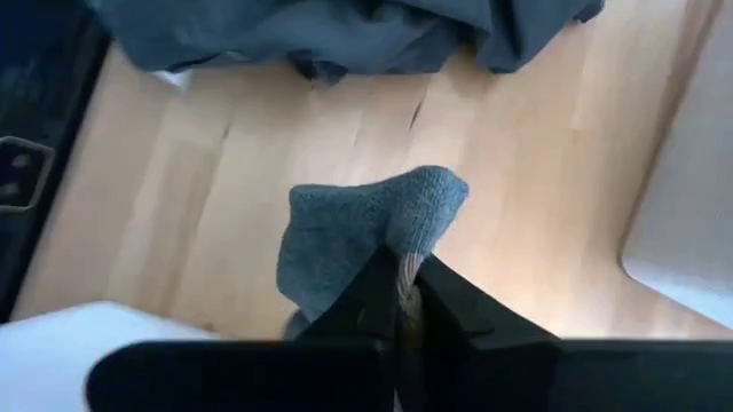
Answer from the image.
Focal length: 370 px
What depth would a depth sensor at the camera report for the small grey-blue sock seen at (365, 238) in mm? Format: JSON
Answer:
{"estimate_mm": 113}
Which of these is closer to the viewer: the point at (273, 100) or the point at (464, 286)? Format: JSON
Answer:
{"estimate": "point at (464, 286)"}
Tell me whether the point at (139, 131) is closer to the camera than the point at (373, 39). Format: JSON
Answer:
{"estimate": false}
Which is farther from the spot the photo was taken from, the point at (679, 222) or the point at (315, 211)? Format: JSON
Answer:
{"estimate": "point at (679, 222)"}
